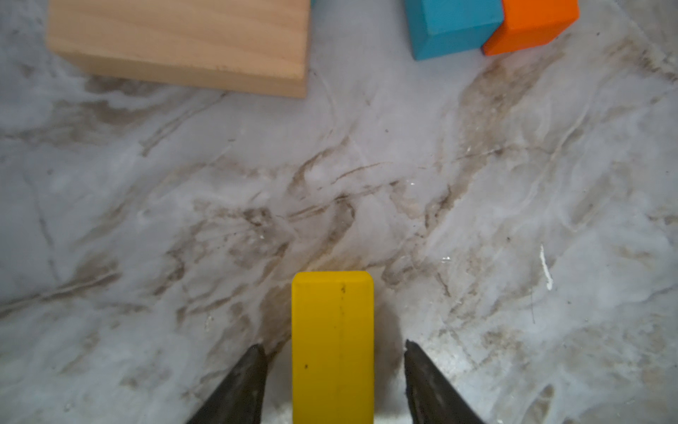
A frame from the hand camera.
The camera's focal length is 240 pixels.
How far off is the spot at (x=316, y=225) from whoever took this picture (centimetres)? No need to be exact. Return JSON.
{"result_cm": 10}
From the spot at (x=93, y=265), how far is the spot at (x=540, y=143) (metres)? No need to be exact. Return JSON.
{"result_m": 0.19}
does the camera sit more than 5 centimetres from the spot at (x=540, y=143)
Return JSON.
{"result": true}
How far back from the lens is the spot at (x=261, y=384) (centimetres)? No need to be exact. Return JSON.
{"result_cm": 9}
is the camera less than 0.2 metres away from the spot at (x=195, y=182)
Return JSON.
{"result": true}
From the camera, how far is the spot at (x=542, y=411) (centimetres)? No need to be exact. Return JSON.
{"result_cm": 10}
